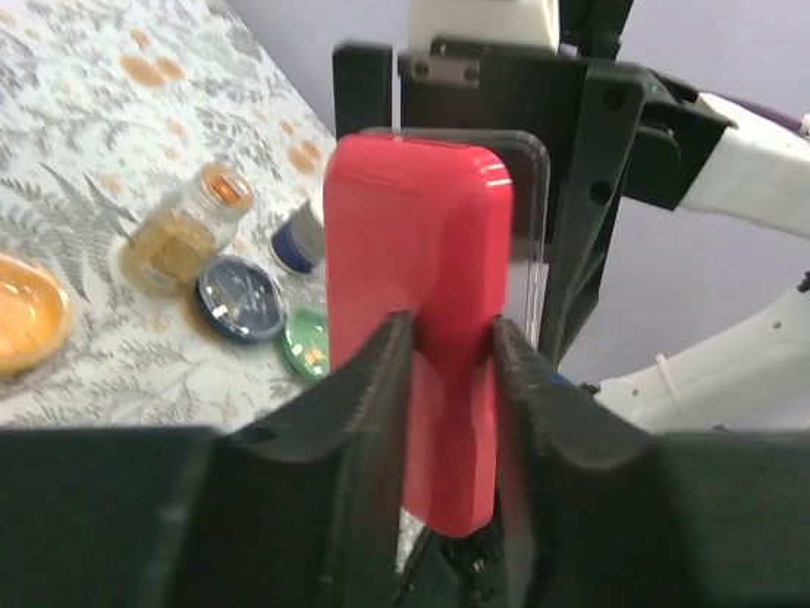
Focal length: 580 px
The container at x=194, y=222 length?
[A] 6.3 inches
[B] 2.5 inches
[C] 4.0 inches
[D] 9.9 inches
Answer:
[C] 4.0 inches
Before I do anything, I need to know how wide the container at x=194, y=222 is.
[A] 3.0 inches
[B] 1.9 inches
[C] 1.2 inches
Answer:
[B] 1.9 inches
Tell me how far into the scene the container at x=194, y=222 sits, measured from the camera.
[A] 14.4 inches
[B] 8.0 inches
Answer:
[A] 14.4 inches
